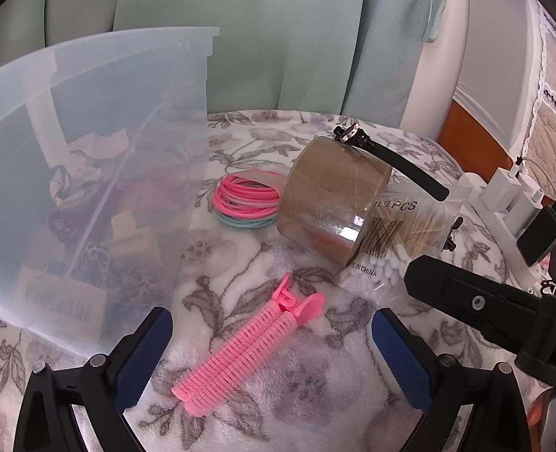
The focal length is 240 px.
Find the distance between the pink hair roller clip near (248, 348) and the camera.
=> 5 inches
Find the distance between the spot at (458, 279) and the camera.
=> 3 inches
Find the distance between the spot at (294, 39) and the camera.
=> 11 inches
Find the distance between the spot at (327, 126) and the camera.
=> 14 inches
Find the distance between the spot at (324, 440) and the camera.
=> 4 inches
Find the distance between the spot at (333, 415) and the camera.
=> 4 inches
